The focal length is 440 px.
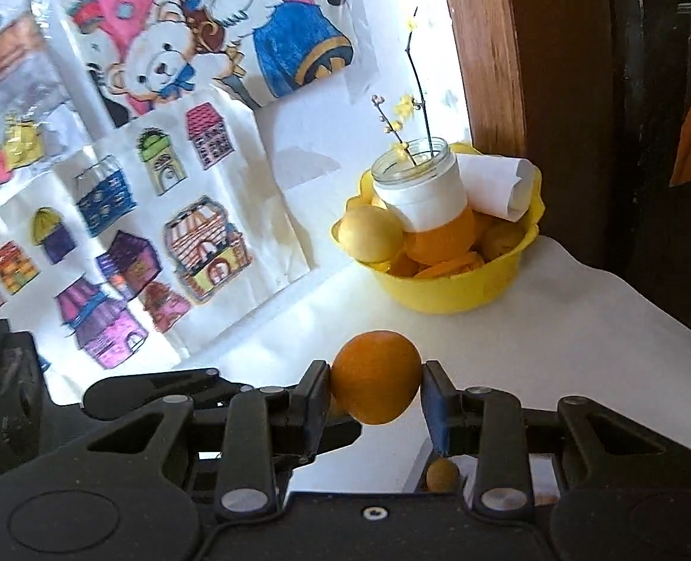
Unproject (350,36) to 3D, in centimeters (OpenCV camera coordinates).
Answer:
(0.2, -27.0, 43.7)

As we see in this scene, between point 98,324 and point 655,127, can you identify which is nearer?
point 98,324

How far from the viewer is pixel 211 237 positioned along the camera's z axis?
443mm

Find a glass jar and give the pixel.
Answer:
(421,190)

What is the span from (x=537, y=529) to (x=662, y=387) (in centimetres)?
40.6

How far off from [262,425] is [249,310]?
1.432 ft

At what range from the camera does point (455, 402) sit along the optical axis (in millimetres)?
96

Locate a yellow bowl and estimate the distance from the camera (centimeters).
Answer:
(454,291), 42.5 centimeters

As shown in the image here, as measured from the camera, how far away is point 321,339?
1.570ft

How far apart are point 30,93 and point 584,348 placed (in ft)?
1.879

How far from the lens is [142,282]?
0.412 m

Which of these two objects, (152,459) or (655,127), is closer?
(152,459)

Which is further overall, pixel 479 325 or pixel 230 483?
pixel 479 325

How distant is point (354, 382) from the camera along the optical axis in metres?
0.122

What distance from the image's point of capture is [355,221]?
1.337ft

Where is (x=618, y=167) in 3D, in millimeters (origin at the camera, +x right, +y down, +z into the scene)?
(443, -182, 605)

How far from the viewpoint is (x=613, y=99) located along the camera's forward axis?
519 mm

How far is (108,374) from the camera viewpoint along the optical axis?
0.419 metres

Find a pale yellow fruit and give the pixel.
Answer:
(369, 231)

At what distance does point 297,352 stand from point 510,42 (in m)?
0.403
